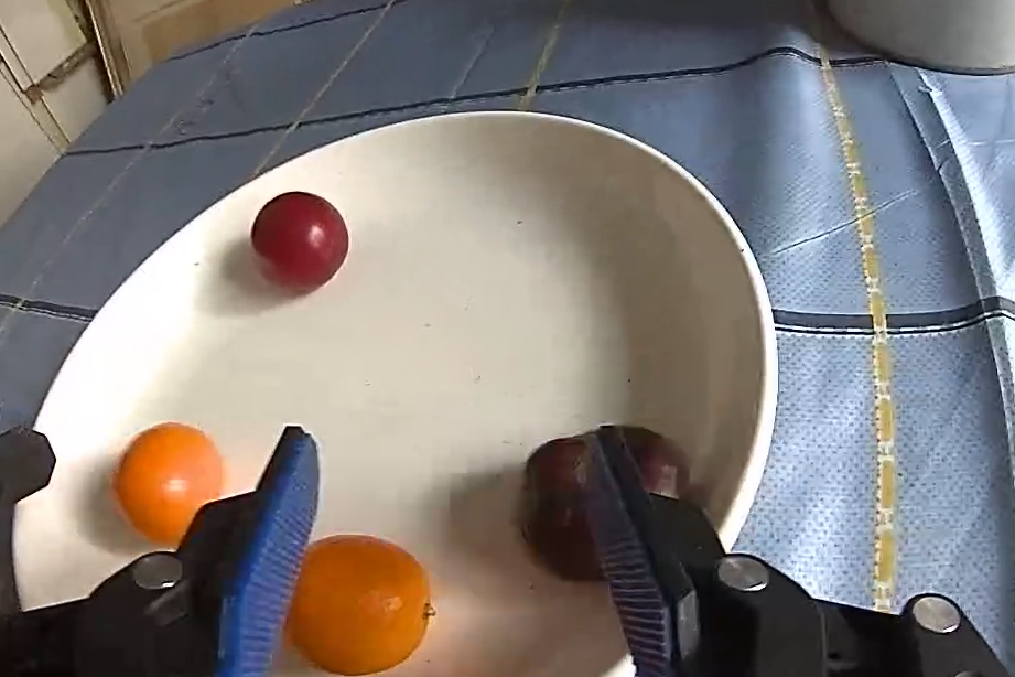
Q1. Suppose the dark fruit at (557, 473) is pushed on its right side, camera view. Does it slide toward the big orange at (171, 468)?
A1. yes

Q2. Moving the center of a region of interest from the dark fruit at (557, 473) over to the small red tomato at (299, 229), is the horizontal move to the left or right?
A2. left

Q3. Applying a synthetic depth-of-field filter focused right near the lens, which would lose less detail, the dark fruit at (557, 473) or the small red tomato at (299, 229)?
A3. the dark fruit

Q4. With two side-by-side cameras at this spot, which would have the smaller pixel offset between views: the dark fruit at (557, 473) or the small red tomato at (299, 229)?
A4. the small red tomato

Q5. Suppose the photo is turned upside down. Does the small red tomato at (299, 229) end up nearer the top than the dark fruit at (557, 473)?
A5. no

